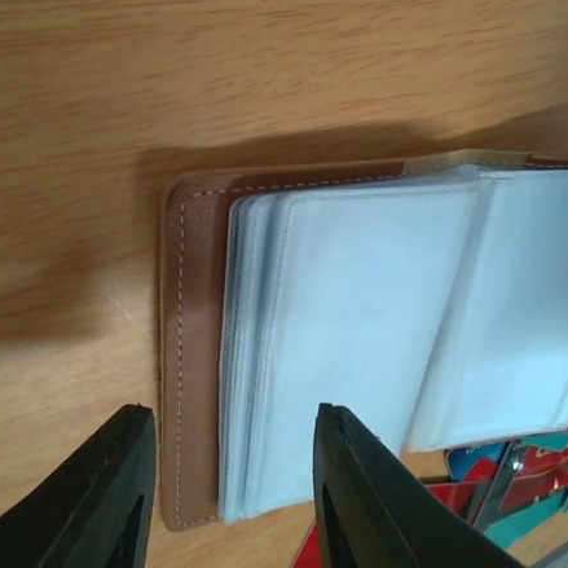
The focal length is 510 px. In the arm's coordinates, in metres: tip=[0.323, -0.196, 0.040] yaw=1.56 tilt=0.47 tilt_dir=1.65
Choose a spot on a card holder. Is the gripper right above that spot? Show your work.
Card holder: pixel (199, 199)
Where the gripper would land: (184, 360)
Gap right in the picture ≈ 0.004 m
Gap up in the picture ≈ 0.039 m
Picture right, in the arm's axes = (cos(yaw), sin(yaw)) = (cos(1.56), sin(1.56)) = (0.011, 1.000)
Picture up, in the arm's axes = (-sin(yaw), cos(yaw)) = (-1.000, 0.011)
Move = gap right × picture right + gap up × picture up = 0.004 × (0.011, 1.000) + 0.039 × (-1.000, 0.011) = (-0.039, 0.004) m
Target = tip + move = (0.323, -0.196) + (-0.039, 0.004) = (0.284, -0.192) m
Length of the move = √((-0.039)² + 0.004²) = 0.039 m
Lined up (within 0.02 m)? 0.039 ≥ 0.02, so no
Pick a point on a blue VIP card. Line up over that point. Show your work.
Blue VIP card: pixel (461, 458)
Where the gripper would land: (184, 360)
Gap right in the picture ≈ 0.115 m
Gap up in the picture ≈ -0.085 m
Picture right, in the arm's axes = (cos(yaw), sin(yaw)) = (cos(1.56), sin(1.56)) = (0.011, 1.000)
Picture up, in the arm's axes = (-sin(yaw), cos(yaw)) = (-1.000, 0.011)
Move = gap right × picture right + gap up × picture up = 0.115 × (0.011, 1.000) + (-0.085) × (-1.000, 0.011) = (0.086, 0.114) m
Target = tip + move = (0.323, -0.196) + (0.086, 0.114) = (0.409, -0.082) m
Length of the move = √(0.086² + 0.114²) = 0.143 m
Lined up already (within 0.02 m)? 0.143 ≥ 0.02, so no
